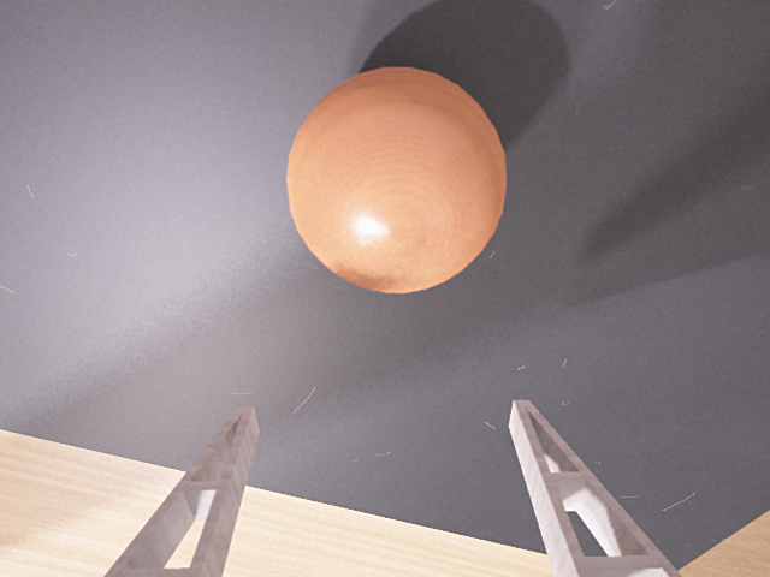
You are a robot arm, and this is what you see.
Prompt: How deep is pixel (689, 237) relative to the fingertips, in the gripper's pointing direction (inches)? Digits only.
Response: 1.2

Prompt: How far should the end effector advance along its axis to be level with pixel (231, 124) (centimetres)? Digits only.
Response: 3.4

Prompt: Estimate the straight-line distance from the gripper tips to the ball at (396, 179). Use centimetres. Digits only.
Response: 6.2

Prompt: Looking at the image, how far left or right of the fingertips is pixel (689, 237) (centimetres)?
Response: 8.1 to the right

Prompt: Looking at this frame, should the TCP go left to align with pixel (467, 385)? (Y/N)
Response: N

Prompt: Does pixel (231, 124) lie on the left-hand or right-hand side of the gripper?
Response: left

